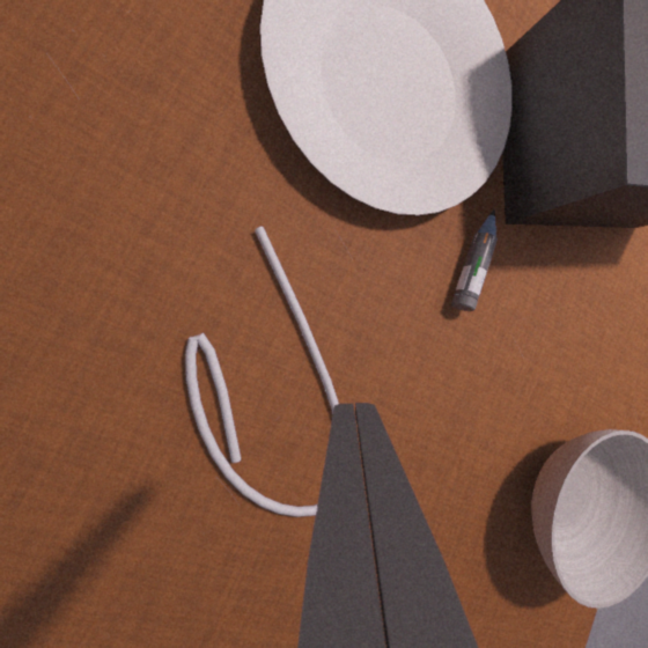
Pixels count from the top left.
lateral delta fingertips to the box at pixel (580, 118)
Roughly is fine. right 0.17 m
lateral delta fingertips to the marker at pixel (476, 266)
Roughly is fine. right 0.11 m
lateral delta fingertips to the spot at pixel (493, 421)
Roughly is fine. right 0.14 m
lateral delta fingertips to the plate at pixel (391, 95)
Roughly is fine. right 0.04 m
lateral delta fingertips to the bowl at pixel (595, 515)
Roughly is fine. right 0.26 m
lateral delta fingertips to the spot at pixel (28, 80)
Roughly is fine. left 0.17 m
